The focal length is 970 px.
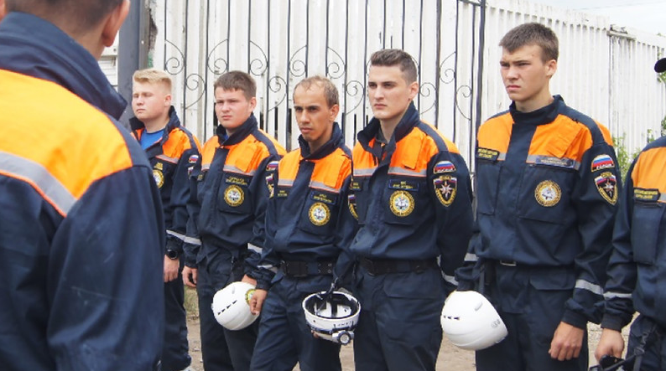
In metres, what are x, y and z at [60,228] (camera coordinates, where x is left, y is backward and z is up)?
(0.50, -1.75, -0.08)

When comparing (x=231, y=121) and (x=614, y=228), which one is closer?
(x=614, y=228)

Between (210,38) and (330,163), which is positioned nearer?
(330,163)

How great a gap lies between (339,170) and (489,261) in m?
1.13

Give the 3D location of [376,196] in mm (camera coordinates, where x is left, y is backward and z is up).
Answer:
(-208, -4836, -54)

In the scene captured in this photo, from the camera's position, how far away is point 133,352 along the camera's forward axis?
177 centimetres

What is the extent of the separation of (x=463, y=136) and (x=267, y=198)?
3585 millimetres

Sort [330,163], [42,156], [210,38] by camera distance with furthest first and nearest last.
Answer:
1. [210,38]
2. [330,163]
3. [42,156]

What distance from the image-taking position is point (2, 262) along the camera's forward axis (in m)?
1.78

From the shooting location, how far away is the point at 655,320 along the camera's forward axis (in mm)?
3933

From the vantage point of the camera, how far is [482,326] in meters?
4.27

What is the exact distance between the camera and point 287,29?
788 cm

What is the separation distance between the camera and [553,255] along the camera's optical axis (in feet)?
14.3

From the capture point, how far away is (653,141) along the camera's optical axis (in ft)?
14.0

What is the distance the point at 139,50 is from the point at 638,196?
432 cm

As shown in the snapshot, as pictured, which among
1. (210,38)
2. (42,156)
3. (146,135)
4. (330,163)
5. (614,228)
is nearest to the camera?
(42,156)

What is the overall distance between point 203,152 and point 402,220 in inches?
83.0

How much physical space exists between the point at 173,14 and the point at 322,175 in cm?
278

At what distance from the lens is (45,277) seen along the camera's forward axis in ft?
5.88

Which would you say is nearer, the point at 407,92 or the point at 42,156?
the point at 42,156

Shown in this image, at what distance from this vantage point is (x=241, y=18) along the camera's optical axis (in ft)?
25.5

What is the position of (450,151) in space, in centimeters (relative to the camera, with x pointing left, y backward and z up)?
(-57, -484, 17)

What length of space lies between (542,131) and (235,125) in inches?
83.9
